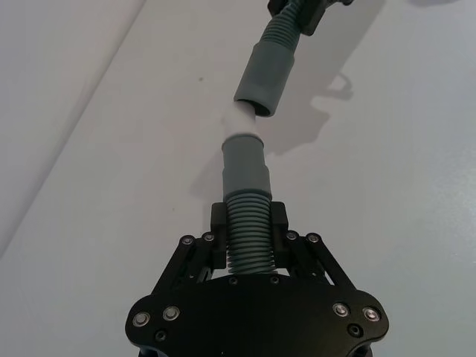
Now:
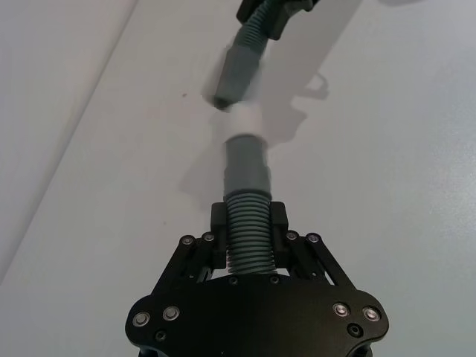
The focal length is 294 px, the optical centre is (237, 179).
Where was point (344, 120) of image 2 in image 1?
[369, 122]
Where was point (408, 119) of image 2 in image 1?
[437, 124]
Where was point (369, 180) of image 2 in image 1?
[394, 186]
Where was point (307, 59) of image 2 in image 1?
[330, 59]
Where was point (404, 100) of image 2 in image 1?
[433, 105]
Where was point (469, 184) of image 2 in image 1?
out of view
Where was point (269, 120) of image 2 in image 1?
[289, 119]
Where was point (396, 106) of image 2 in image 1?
[424, 111]
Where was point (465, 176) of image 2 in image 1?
out of view
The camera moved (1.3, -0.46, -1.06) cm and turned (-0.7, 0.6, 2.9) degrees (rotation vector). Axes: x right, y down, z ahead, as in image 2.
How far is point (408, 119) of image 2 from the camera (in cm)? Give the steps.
Match in image 1: (437, 124)
Lens distortion: small
Without the rotation = (437, 124) rotated by (0.7, -0.6, -2.9) degrees = (430, 111)
Parallax in x = 430 − 408 = 22 px
Pixels from centre = 430 − 237 = 193 px
Depth = (focal length × move right − pixels from centre × move ahead) ÷ parallax = (294 × 1.3 − 193 × (-1.06)) ÷ 22 = (382.2 − (-204.58)) ÷ 22 = 586.78 ÷ 22 = 26.7 cm
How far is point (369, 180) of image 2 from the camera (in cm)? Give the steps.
Match in image 1: (394, 186)
Lens distortion: small
Without the rotation = (394, 186) rotated by (0.7, -0.6, -2.9) degrees = (390, 175)
Parallax in x = 390 − 369 = 21 px
Pixels from centre = 390 − 237 = 153 px
Depth = (focal length × move right − pixels from centre × move ahead) ÷ parallax = (294 × 1.3 − 153 × (-1.06)) ÷ 21 = (382.2 − (-162.18)) ÷ 21 = 544.38 ÷ 21 = 25.9 cm
